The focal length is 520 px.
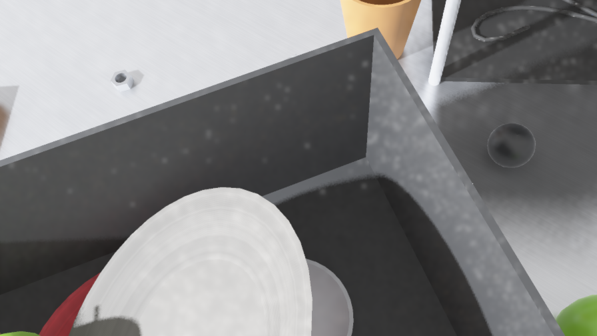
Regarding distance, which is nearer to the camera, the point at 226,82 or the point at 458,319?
the point at 226,82

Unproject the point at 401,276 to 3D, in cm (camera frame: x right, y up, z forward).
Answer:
(8.6, -9.0, 43.4)

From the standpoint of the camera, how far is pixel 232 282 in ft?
1.125

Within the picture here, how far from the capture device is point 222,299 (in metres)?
0.340

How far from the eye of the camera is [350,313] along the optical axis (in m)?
0.396

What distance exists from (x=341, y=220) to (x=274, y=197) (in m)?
0.065

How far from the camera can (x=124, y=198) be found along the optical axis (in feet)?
1.306

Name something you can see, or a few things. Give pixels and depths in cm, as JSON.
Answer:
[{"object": "ball", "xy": [511, 145], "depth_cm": 44.5}, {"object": "nut", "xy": [120, 77], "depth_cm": 55.6}]

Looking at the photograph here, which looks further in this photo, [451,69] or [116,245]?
[451,69]

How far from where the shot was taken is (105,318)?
384 millimetres

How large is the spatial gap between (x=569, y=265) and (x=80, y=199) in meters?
0.389

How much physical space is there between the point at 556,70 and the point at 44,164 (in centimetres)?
46.1

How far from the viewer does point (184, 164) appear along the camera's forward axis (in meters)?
0.388

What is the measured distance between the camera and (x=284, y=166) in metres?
0.446

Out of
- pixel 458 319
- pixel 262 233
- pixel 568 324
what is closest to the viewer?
pixel 262 233

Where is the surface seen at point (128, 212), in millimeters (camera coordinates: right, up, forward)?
(-136, -35, 417)

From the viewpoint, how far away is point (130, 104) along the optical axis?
1.784ft

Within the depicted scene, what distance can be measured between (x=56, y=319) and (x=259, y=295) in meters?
0.186
